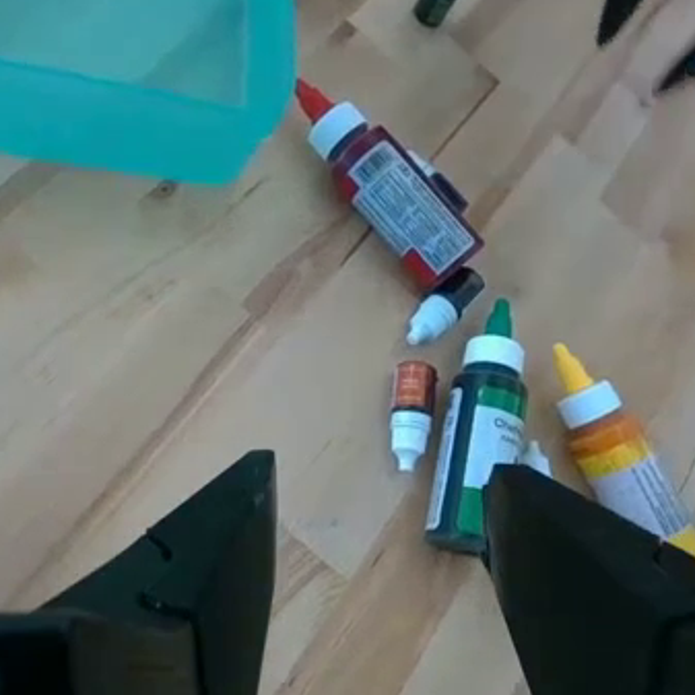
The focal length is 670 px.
- Am I supposed to move up or down in my camera frame to point at the white cap at (343,120)?
- Go up to aim at the white cap at (343,120).
- How far forward, along the gripper's axis, is the white cap at (343,120) from the tips of the jaws (inches)?
- Looks like 9.3 inches.
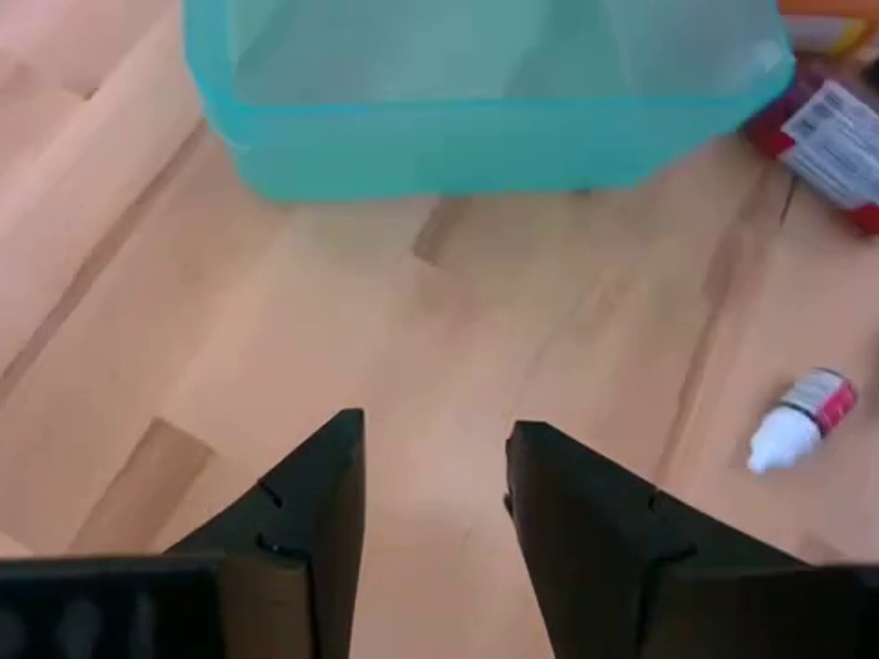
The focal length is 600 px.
- Am I supposed to move up or down in my camera frame to point at the red bottle at (846,145)?
- Go up to aim at the red bottle at (846,145).
- How far forward, along the gripper's axis, is the red bottle at (846,145) from the tips of the jaws (inches)?
- Looks like 5.8 inches.
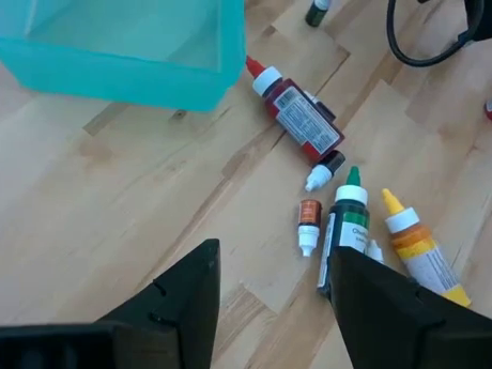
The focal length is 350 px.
- Am I supposed to move up or down in my camera frame to point at the white cap at (271,75)?
- Go up to aim at the white cap at (271,75).
- How far forward, along the gripper's axis, is the white cap at (271,75) from the tips of the jaws (inches)?
- Looks like 9.3 inches.
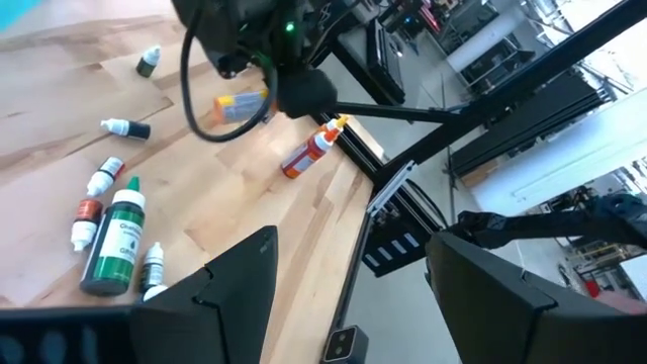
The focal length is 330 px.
- Am I supposed to move up or down in my camera frame to point at the green bottle at (106,278)?
- Go down to aim at the green bottle at (106,278).
- How far forward, along the gripper's axis, is the green bottle at (106,278) from the tips of the jaws (inches)?
- Looks like 4.9 inches.
